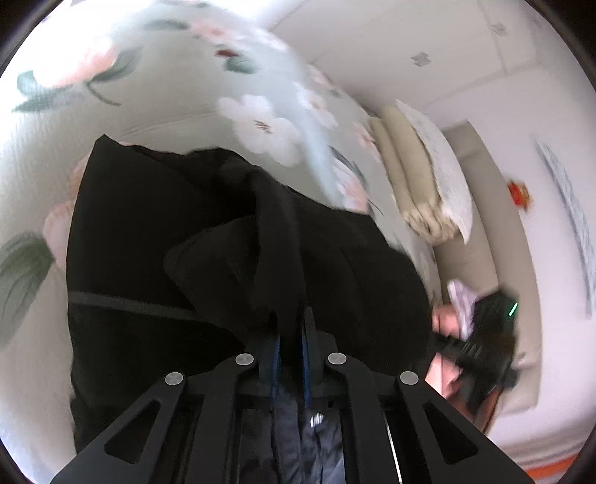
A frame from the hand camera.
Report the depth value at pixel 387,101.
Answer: I'd say 1.526 meters.
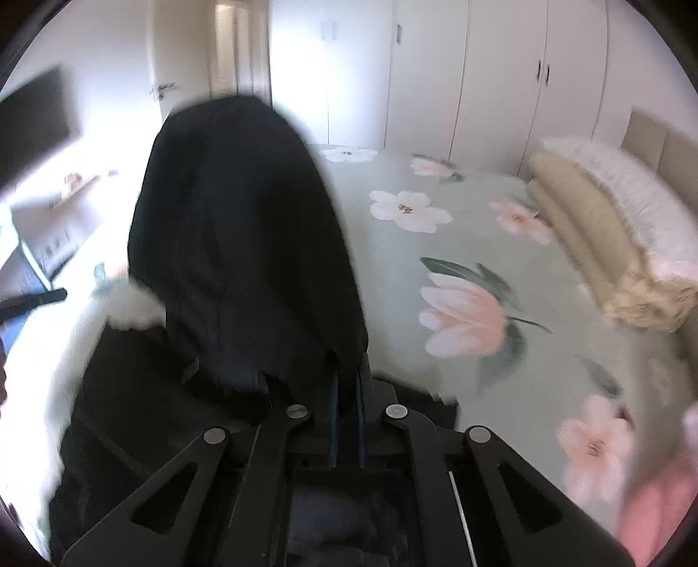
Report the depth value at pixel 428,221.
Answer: I'd say 0.575 meters.
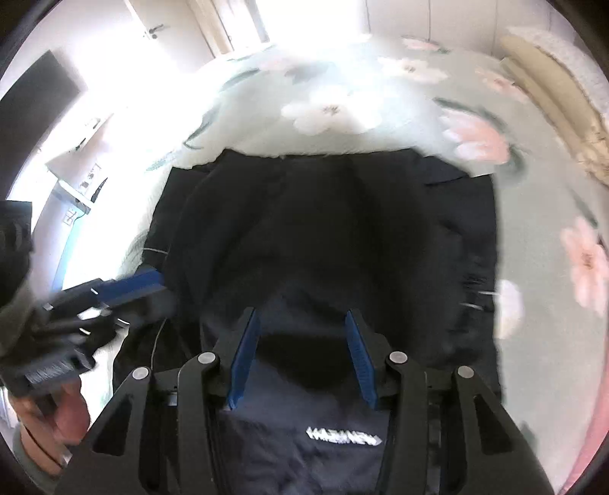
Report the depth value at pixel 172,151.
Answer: I'd say 0.461 meters.
